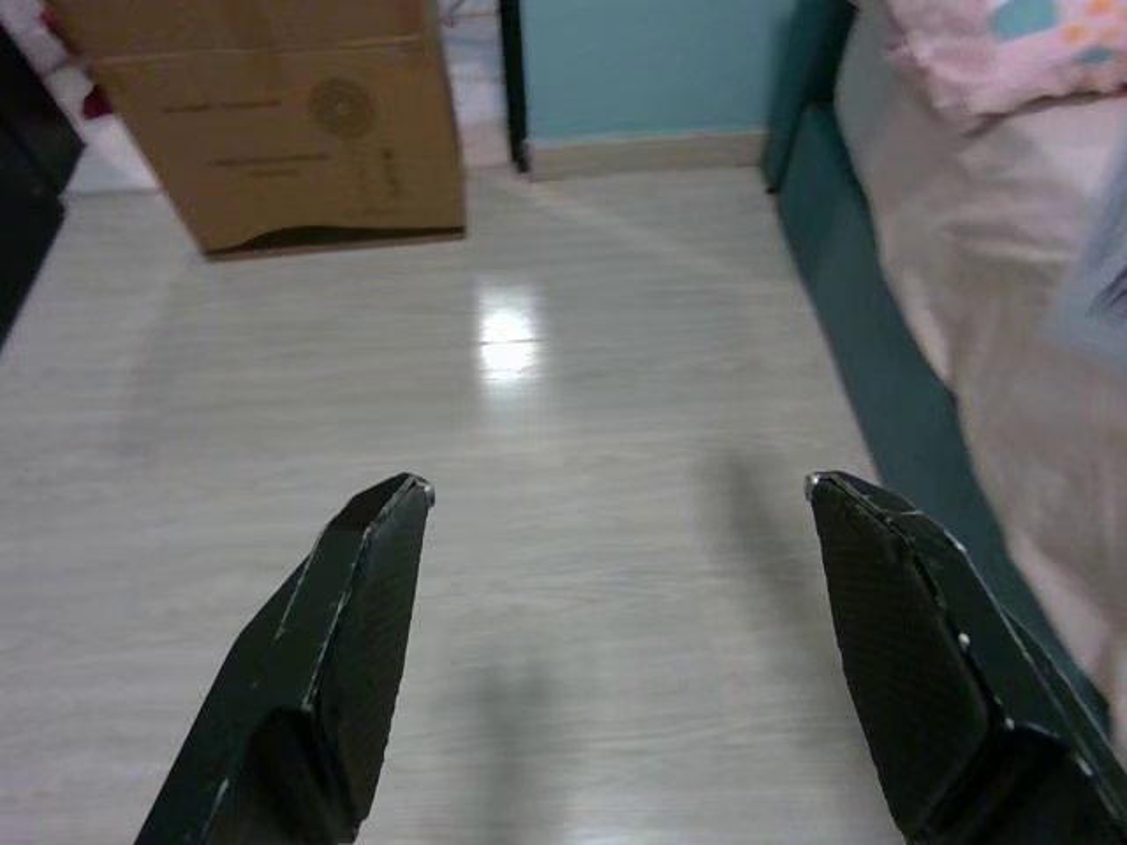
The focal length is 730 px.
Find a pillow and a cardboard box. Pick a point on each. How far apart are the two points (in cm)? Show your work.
Pillow: at (983, 57), depth ≈ 62.5 cm
Cardboard box: at (291, 122), depth ≈ 96.0 cm
Difference across the image ≈ 72.9 cm
Depth difference = 96.0 - 62.5 = 33.5 cm
Straight-line distance = sqrt(difference across the image^2 + depth difference^2) = sqrt(72.9^2 + 33.5^2) = 80.2 cm
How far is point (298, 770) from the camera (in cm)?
7.0
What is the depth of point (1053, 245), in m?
0.59
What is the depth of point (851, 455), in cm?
95.7
